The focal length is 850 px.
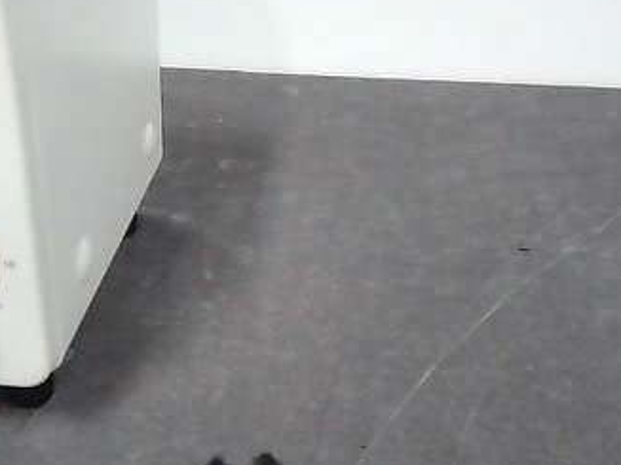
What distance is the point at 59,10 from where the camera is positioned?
0.273 m

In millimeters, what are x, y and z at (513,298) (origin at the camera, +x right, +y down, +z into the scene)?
(95, 32, 412)

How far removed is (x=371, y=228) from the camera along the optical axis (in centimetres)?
46.8

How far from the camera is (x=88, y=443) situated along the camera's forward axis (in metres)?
0.303

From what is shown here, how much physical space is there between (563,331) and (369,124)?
0.255m

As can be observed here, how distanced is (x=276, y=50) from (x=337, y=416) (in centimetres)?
41.5

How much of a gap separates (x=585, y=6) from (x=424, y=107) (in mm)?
139

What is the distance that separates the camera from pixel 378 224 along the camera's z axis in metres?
0.473

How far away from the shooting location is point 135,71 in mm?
381

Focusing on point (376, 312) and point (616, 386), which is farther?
point (376, 312)

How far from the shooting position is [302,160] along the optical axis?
0.545 m

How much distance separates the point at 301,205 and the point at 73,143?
209 millimetres

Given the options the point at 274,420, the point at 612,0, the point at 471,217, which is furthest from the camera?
the point at 612,0

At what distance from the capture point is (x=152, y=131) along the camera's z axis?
0.423 metres

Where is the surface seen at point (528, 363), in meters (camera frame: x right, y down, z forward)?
(0.091, 0.055, 0.367)

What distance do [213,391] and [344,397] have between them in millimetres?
52

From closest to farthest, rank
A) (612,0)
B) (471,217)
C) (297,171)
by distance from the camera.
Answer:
(471,217), (297,171), (612,0)

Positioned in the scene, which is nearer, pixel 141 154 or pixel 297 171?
pixel 141 154

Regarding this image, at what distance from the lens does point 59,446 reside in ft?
0.984

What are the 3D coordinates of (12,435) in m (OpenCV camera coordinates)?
(-0.109, 0.075, 0.304)

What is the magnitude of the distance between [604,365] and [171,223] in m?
0.226

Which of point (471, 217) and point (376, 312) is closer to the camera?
point (376, 312)

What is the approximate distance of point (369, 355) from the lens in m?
0.364
